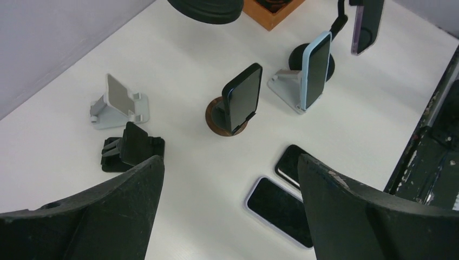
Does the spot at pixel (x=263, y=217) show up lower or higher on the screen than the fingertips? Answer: lower
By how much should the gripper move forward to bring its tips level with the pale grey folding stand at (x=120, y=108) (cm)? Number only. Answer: 22.2
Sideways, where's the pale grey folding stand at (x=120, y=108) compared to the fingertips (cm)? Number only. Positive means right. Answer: -20.2
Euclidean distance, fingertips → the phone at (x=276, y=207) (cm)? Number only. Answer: 33.2
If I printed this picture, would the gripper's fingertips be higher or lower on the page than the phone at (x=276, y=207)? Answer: higher
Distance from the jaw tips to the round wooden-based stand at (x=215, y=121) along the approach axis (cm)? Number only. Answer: 24.8
